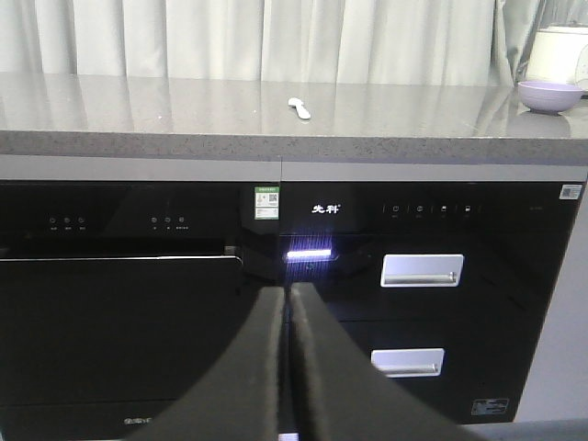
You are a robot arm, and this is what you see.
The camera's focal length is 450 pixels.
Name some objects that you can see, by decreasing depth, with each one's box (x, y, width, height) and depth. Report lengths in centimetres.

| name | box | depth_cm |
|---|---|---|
| white container | [526, 26, 62, 65] | 122.8 |
| lavender bowl | [518, 81, 65, 33] | 98.3 |
| black built-in appliance | [278, 182, 304, 242] | 94.0 |
| black built-in appliance | [0, 181, 277, 260] | 86.9 |

